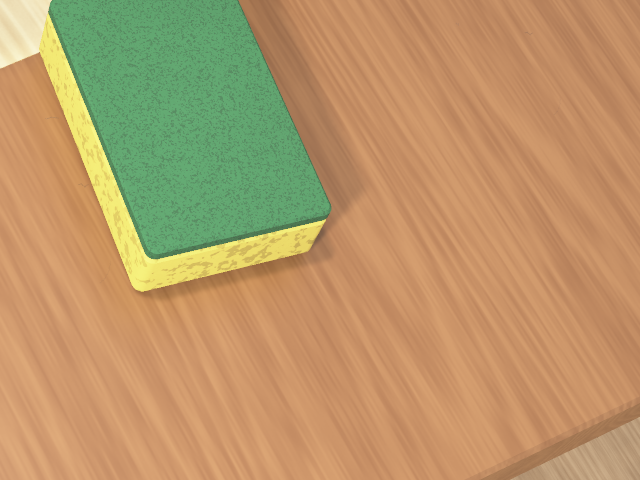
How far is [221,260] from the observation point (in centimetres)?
64.8

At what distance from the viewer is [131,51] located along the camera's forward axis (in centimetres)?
66.0

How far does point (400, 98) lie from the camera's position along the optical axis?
72.3 cm

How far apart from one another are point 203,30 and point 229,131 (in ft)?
0.147

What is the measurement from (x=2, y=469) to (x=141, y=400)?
0.055 m

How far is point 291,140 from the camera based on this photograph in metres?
0.660

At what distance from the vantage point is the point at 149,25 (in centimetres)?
66.8

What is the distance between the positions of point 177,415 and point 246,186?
0.279 feet

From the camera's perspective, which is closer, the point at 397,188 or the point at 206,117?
the point at 206,117

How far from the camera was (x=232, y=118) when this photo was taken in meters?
0.657

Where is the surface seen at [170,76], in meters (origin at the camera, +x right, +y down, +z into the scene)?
(-0.055, -0.060, 0.659)

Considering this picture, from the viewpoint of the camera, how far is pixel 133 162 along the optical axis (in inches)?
25.06

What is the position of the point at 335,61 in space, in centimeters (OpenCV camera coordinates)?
(0.6, -7.2, 72.4)

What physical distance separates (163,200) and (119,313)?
0.044 m

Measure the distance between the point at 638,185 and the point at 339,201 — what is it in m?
0.130

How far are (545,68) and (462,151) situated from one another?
0.062m

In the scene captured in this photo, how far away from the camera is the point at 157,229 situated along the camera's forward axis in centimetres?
62.6

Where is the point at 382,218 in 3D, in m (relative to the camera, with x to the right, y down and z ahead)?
(0.024, -0.008, 0.692)

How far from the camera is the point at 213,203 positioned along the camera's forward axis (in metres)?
0.637

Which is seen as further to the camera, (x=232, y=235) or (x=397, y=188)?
(x=397, y=188)
